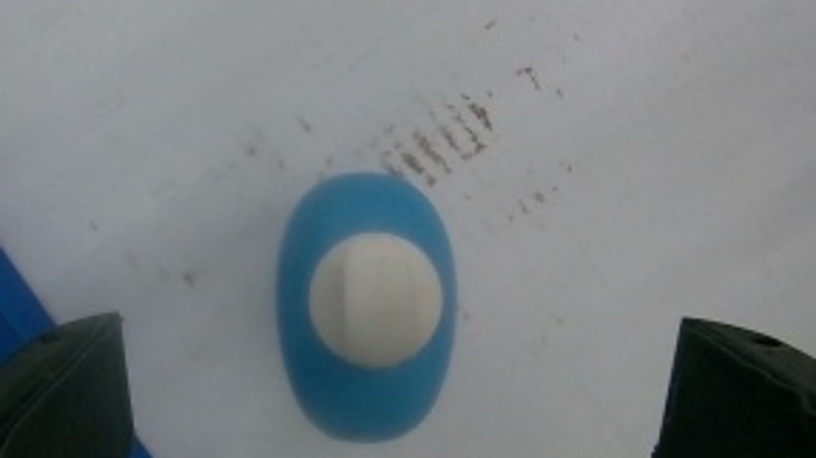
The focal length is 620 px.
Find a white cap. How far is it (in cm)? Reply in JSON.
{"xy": [376, 300], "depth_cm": 14.5}
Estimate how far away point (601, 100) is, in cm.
33.4
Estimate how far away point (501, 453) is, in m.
0.349
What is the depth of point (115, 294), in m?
0.335
